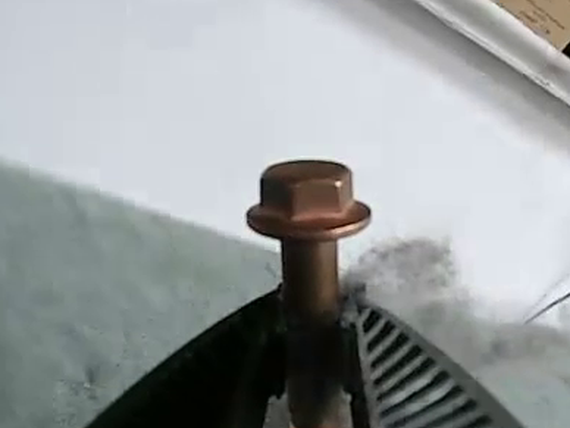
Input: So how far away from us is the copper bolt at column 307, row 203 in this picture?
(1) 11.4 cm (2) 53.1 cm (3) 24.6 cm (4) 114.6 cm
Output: 1
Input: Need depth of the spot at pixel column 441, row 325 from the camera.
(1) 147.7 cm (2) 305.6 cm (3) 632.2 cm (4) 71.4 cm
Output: 4
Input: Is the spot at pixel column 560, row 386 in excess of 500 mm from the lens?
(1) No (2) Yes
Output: 2
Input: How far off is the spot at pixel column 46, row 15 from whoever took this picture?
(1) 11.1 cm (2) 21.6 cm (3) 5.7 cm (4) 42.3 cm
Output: 4
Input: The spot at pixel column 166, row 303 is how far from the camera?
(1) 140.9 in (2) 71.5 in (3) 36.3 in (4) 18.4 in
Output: 4
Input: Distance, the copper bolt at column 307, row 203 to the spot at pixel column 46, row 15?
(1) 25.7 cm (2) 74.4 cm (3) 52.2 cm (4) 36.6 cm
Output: 4
